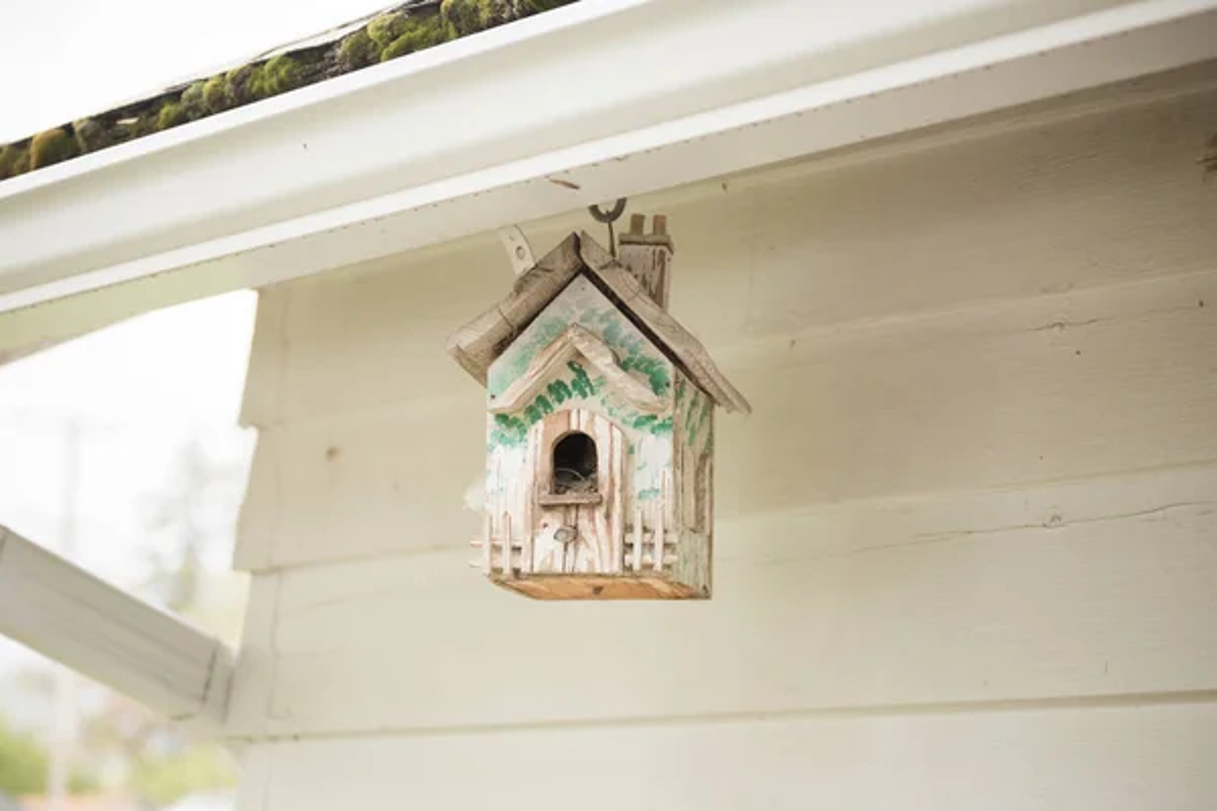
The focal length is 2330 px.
> Give me a length estimate for the birdhouse.
0.8ft
> What's the real length of the birdhouse roof at (623, 299), longest dimension?
0.6ft
> How far back from the lens is the birdhouse roof at (623, 299)?
4.8ft
> How wide should I open the fingers to get around the birdhouse?
0.5ft
> How far is the birdhouse roof at (623, 299) located from the birdhouse at (599, 426)?
0.3ft
